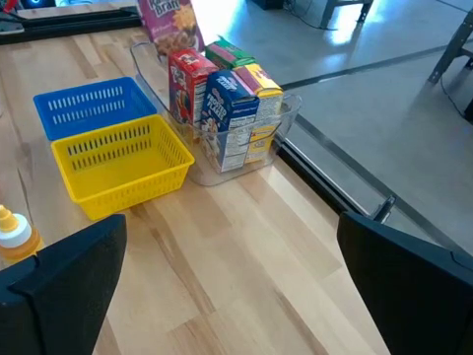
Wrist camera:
- How far should the fingers shift up or down, in the wrist frame, to be in line with the yellow-capped bottle?
- Looks like 0.087 meters down.
- Does the yellow-capped bottle appear on the right-hand side relative to the gripper? Reply YES or NO.
- NO.
- What is the Euclidean distance from the gripper fingertips to the yellow tray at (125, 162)?
- 0.384 meters.
- How deep is the yellow-capped bottle relative to the fingertips, in the gripper's pointing direction?
- 0.140 meters.
